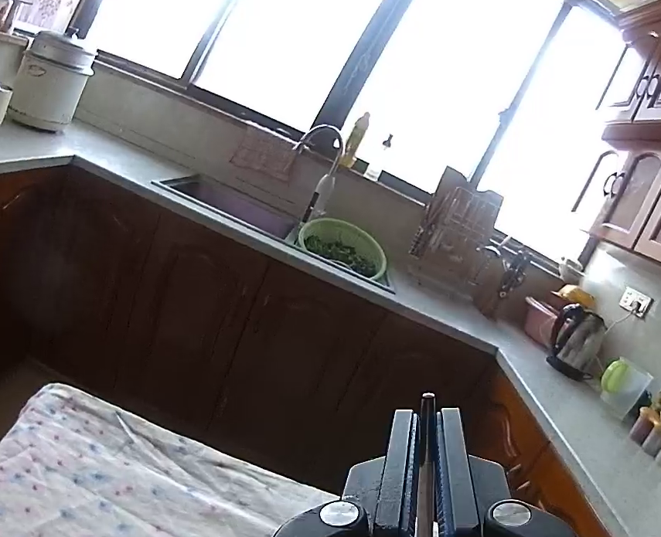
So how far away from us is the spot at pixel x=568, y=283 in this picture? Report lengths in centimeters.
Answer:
192.7 centimeters or so.
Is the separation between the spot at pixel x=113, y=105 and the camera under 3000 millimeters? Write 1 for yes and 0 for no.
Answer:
1
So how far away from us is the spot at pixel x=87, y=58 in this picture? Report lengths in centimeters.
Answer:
134.2 centimeters from the camera.
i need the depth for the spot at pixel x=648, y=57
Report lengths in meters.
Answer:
Looks like 1.399 meters.
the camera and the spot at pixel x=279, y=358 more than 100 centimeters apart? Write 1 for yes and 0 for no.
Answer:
1
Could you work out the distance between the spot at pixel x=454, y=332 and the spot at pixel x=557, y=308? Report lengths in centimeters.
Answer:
It's about 63.5 centimeters.
